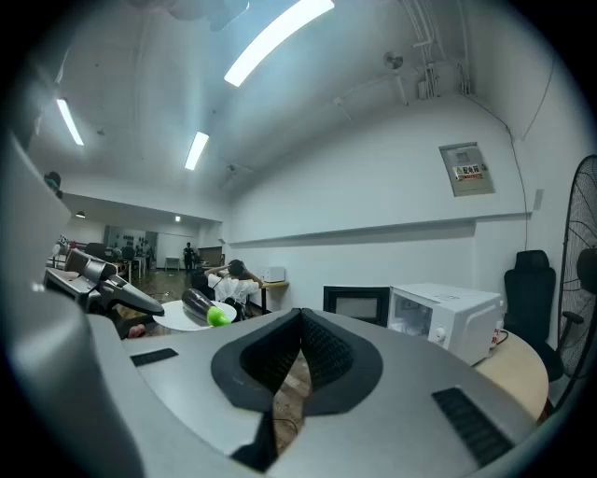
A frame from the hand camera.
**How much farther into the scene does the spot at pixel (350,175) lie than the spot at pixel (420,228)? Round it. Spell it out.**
Forty-three centimetres.

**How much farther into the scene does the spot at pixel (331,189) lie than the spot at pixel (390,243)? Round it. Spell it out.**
Forty centimetres.

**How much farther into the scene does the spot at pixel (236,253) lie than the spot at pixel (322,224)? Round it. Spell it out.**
One hundred ninety-six centimetres.

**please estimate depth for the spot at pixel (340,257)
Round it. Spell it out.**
One hundred seventy-five centimetres.

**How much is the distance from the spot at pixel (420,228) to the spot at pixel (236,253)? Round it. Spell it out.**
Four hundred four centimetres.

